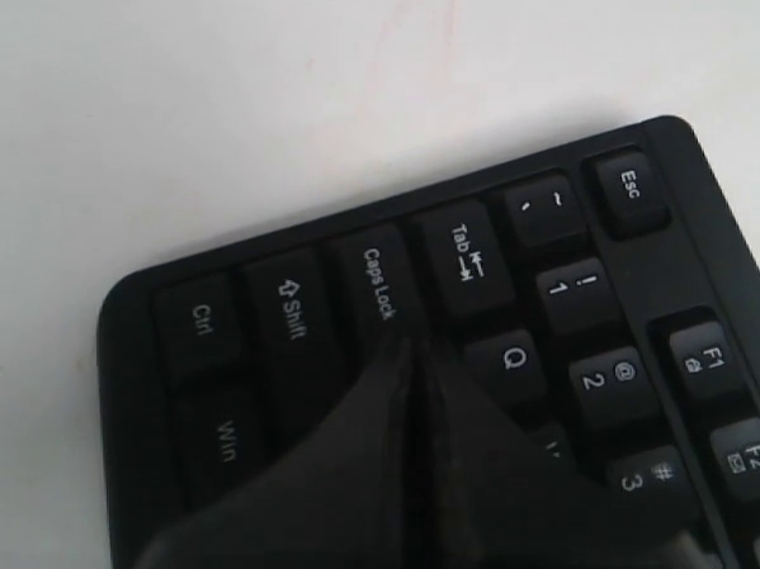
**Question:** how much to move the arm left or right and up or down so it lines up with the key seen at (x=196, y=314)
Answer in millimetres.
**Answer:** 45 left / 12 up

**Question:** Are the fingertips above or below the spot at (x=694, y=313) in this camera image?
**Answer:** below

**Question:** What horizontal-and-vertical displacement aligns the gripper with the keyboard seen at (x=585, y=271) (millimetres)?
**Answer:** 36 right / 22 up

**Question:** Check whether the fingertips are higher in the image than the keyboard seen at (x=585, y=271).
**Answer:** no

